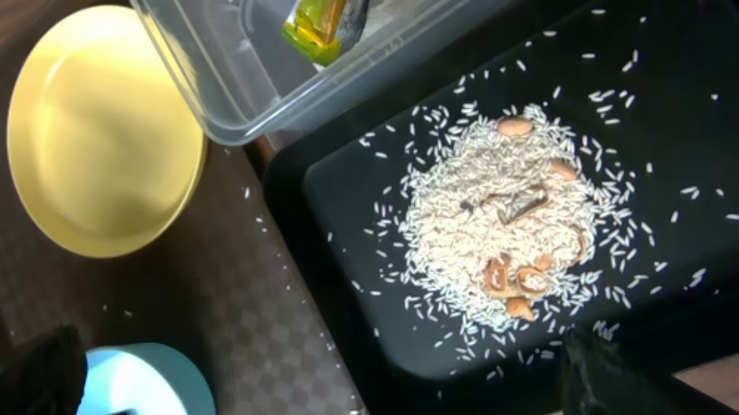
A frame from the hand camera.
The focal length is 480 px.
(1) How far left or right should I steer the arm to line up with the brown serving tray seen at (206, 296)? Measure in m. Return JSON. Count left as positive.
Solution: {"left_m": 0.080}
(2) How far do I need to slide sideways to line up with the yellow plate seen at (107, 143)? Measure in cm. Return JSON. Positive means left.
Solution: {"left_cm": 16.3}
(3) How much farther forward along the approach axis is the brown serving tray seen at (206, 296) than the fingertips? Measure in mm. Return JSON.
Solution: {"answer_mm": 211}
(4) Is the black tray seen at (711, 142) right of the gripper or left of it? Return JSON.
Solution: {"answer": "right"}
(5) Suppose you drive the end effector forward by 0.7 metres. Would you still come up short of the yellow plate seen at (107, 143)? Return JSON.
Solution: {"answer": false}
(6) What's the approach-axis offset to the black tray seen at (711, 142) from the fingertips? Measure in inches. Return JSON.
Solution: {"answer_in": 6.1}
